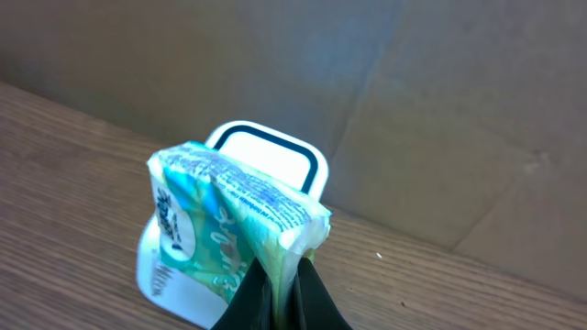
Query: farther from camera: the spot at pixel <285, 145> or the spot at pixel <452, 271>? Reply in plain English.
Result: Of the spot at pixel <285, 145> and the spot at pixel <452, 271>, the one farther from the camera is the spot at pixel <452, 271>.
